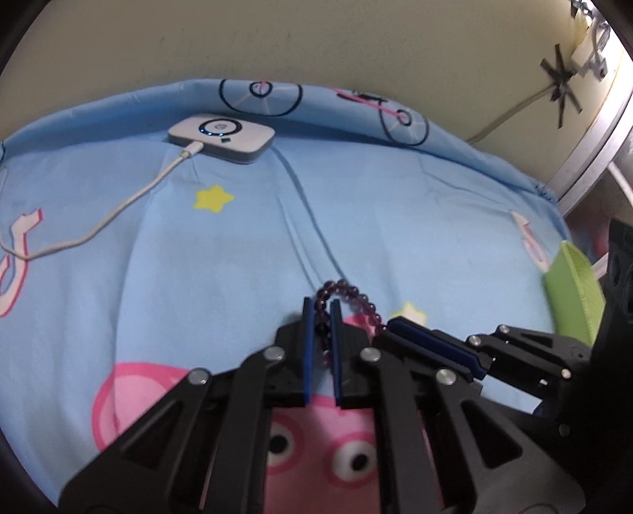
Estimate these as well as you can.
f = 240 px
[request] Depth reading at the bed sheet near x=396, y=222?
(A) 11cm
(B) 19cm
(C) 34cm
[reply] (B)
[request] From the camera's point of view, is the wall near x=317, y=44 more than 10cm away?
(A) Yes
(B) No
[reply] (A)
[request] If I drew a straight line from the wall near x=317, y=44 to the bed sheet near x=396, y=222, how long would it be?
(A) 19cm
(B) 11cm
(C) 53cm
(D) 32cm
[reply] (A)
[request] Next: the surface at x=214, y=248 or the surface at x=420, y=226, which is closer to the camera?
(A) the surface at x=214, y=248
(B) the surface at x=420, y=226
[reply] (A)
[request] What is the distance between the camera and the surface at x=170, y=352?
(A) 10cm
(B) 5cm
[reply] (A)
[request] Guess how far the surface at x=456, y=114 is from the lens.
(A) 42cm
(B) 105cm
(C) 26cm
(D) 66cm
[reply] (C)
